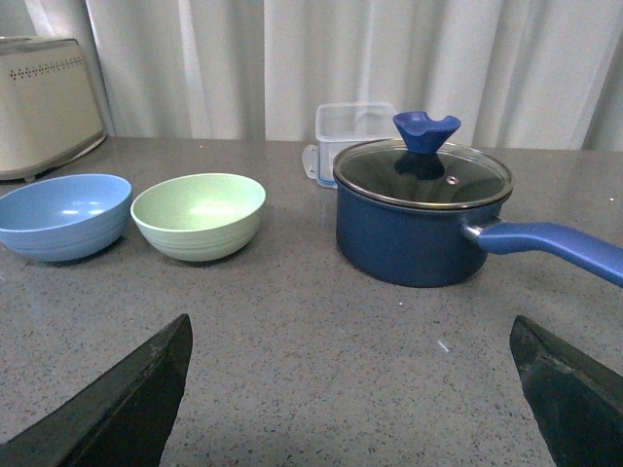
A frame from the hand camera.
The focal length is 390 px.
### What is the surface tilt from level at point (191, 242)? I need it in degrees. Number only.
77

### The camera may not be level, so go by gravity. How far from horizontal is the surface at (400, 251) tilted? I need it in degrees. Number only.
86

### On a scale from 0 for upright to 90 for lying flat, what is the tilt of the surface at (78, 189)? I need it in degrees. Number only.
33

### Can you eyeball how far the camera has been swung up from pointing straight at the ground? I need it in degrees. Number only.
60

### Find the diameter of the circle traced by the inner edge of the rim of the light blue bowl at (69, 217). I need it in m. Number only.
0.125

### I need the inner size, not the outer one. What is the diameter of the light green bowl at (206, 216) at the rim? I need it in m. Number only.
0.126

